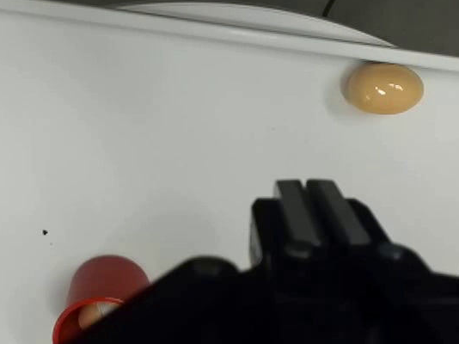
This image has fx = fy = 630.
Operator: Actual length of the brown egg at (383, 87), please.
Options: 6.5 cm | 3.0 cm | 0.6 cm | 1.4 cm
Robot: 6.5 cm
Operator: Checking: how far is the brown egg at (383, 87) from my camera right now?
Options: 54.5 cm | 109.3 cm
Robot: 54.5 cm
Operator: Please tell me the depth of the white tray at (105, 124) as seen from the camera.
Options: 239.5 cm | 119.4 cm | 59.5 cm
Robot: 59.5 cm
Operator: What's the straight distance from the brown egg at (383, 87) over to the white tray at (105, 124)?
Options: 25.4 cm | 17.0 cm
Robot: 25.4 cm
